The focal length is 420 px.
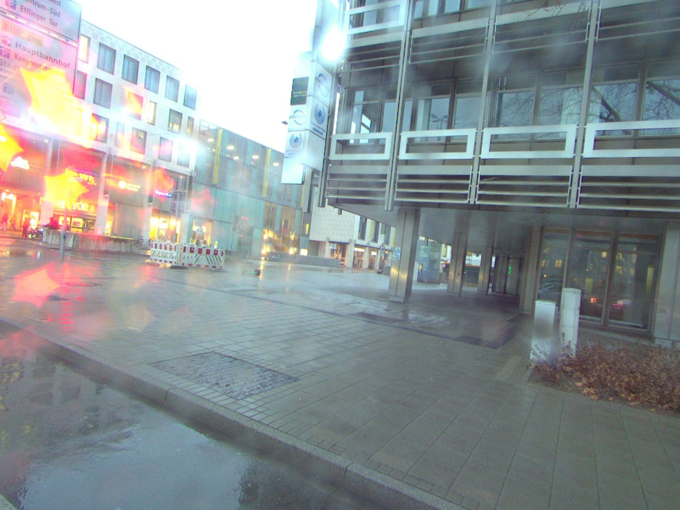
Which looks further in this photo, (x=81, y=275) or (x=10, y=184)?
(x=10, y=184)

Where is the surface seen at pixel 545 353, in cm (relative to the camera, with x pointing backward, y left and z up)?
(-643, -321, -148)

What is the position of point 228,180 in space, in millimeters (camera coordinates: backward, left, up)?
(-63537, 16719, 10716)

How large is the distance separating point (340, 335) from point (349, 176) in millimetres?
8415

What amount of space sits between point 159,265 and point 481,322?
603 inches

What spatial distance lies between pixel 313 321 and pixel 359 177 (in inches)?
287

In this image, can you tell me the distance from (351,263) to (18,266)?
2491 inches

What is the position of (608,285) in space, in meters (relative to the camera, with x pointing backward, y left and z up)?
(-13.48, -8.79, -0.96)

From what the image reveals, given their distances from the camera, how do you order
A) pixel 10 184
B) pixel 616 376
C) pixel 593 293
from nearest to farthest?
pixel 616 376
pixel 593 293
pixel 10 184

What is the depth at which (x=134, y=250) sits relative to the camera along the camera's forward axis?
1042 inches

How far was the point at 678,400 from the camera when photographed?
5.12 metres

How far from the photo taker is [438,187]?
13201 millimetres

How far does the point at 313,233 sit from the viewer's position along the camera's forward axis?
7998cm

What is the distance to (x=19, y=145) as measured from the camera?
41.8 metres

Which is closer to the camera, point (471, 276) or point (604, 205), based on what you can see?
point (604, 205)

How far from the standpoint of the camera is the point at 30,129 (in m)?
39.7

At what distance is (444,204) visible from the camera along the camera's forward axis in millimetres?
13090

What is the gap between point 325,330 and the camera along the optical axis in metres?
7.83

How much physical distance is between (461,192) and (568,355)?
20.7 feet

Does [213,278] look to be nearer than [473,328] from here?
No

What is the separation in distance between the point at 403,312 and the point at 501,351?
4.64 m

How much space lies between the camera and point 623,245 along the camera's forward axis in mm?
15736

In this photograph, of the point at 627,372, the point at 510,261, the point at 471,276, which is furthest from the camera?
the point at 471,276
